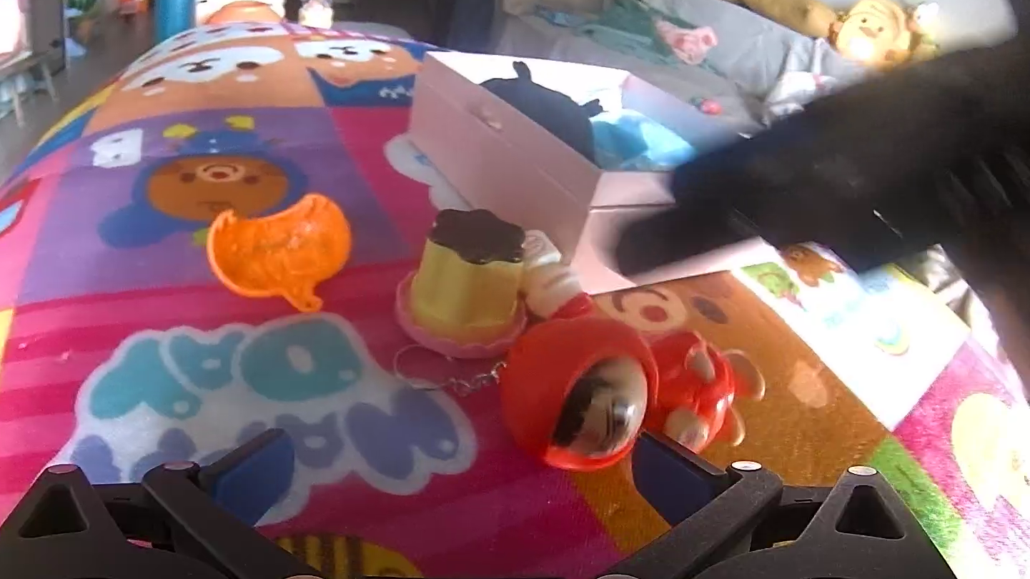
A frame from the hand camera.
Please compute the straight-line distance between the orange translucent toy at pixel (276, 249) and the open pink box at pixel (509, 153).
Around 12.9 centimetres, point to point.

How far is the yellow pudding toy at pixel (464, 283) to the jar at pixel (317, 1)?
About 120.7 centimetres apart.

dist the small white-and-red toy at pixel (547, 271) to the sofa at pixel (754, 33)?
About 178.3 centimetres.

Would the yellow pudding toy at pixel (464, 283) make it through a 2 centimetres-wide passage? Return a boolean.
False

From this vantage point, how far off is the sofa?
The camera is 142.2 centimetres from the sofa.

